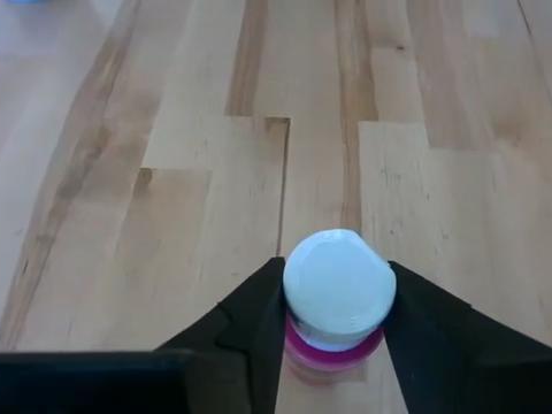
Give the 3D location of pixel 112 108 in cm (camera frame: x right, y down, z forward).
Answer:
(-10.8, -6.5, 25.2)

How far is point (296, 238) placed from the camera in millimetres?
200

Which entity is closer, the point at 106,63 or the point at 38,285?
the point at 38,285

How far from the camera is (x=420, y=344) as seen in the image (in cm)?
7.5

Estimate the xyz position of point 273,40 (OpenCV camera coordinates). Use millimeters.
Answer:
(-2, -125, 281)

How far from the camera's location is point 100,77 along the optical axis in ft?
0.88

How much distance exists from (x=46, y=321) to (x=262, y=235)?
0.369 feet

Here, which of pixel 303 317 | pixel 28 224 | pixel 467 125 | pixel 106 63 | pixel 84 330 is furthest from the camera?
pixel 106 63

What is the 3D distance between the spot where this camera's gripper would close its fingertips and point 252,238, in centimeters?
9.7

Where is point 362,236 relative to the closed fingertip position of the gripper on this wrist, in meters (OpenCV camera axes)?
(0.030, -0.004, 0.091)

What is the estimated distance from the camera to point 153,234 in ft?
0.67

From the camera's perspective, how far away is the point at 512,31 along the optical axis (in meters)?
0.28

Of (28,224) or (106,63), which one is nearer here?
(28,224)

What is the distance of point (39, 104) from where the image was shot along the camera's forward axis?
0.26m

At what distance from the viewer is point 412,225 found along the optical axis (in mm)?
201

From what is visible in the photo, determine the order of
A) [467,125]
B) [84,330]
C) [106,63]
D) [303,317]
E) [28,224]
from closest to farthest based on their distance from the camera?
[303,317] < [84,330] < [28,224] < [467,125] < [106,63]

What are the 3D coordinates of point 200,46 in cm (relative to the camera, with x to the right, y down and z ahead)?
(-5.5, -11.9, 28.0)

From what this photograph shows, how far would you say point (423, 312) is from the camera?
73mm

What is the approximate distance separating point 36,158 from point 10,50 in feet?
0.36

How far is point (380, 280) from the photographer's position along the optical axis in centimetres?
8.5

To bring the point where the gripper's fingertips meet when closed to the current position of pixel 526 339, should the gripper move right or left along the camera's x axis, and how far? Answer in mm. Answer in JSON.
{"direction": "right", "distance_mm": 26}

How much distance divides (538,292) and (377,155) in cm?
11.3

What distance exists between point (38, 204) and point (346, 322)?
0.668 feet

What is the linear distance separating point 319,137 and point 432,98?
0.09 m

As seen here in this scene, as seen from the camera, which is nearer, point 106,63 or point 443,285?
point 443,285

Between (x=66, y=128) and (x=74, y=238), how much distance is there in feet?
0.27

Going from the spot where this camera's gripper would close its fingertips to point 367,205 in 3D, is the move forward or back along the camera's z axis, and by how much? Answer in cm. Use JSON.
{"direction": "forward", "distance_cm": 10.0}
